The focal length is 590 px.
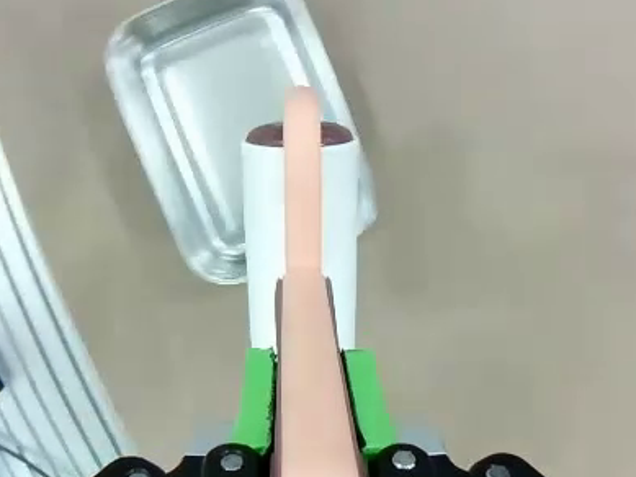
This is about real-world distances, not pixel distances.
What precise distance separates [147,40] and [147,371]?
24.4cm

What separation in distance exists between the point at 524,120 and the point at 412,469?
374 millimetres

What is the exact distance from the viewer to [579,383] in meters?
0.455

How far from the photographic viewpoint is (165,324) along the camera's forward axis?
0.431 metres

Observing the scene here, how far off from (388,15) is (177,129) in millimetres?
173

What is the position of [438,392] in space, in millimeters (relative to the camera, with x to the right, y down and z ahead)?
(95, 121, 449)

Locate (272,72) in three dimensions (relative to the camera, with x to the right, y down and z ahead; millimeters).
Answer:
(-32, -115, 401)

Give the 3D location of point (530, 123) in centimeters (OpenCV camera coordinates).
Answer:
(16.1, -8.8, 42.5)

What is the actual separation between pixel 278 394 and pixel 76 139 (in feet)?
1.135

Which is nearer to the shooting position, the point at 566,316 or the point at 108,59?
the point at 108,59

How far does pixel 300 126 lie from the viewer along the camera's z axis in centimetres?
18.3

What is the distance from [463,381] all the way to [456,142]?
0.185 metres

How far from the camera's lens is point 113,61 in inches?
13.83

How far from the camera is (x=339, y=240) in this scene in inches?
8.02

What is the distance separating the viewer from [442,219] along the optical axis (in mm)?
431

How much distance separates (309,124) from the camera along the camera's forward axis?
0.184 m

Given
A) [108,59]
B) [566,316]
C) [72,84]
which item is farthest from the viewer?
[566,316]

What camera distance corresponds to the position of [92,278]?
0.424 metres

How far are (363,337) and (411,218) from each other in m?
0.096

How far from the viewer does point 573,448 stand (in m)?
0.464

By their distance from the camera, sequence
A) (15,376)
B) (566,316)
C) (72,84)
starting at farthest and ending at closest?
(15,376) → (566,316) → (72,84)

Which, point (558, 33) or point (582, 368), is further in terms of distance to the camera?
point (582, 368)

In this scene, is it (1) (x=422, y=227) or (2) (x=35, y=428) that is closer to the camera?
(1) (x=422, y=227)
